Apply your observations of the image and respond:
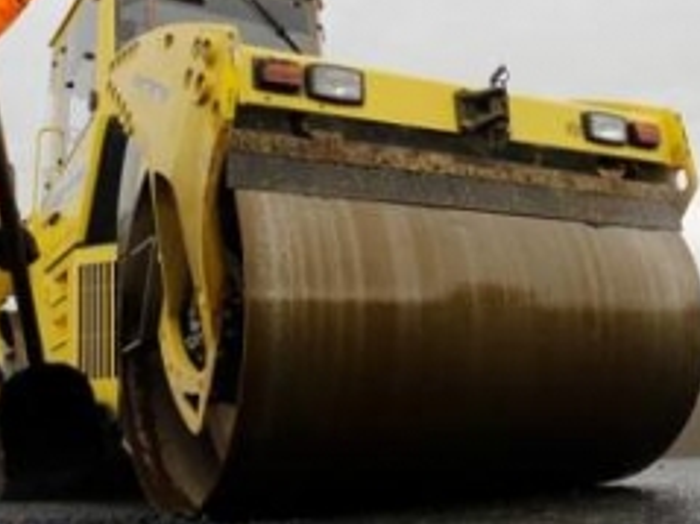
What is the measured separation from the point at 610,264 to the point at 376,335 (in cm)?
76

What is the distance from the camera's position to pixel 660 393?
2.55 m

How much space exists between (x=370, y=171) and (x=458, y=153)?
31 cm

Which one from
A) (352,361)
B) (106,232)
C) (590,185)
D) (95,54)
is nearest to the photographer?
(352,361)

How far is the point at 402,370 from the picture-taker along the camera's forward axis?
2.18 metres

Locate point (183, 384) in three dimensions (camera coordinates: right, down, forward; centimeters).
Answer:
(-43, 32, 232)

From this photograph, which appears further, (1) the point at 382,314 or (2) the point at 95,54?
(2) the point at 95,54

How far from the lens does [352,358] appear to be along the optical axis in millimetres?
2115

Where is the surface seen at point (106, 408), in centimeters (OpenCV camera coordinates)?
(-80, 48, 294)

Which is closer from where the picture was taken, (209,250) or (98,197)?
(209,250)

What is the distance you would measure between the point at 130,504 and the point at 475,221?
175 centimetres

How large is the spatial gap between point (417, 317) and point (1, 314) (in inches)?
95.6

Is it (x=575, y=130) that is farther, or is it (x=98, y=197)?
(x=98, y=197)

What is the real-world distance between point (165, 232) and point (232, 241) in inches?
9.6

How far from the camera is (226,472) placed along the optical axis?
213cm

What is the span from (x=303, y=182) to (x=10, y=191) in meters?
0.86

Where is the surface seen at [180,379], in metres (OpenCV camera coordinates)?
(-0.44, 0.30, 2.33)

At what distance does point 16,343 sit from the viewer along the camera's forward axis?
377cm

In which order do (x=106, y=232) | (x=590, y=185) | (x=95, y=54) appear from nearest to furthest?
(x=590, y=185)
(x=106, y=232)
(x=95, y=54)

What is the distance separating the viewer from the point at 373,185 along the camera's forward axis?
231 centimetres

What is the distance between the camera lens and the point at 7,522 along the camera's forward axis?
295cm

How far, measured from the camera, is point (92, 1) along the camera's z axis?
3.84 metres

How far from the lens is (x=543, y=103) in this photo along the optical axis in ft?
8.62
